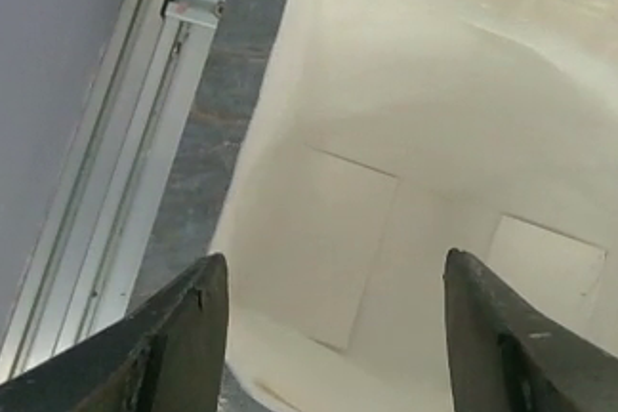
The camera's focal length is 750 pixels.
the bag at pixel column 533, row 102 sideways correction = 80 mm right.
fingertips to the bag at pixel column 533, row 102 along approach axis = 139 mm.
